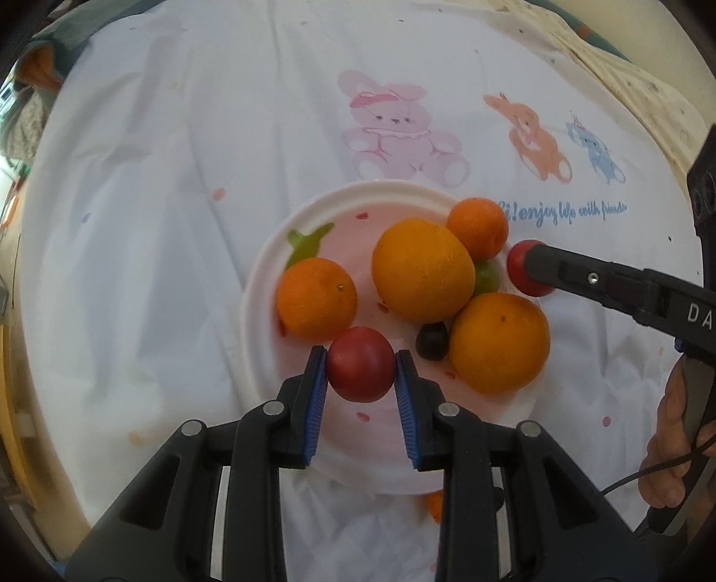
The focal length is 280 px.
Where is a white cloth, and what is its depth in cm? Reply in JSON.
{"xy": [197, 122], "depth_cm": 17.9}
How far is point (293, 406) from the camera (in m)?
0.08
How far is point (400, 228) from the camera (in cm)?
14.5
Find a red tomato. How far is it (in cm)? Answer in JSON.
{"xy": [361, 358], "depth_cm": 10.4}
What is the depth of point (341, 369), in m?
0.10
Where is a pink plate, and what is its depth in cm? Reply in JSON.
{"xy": [361, 447], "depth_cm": 13.5}
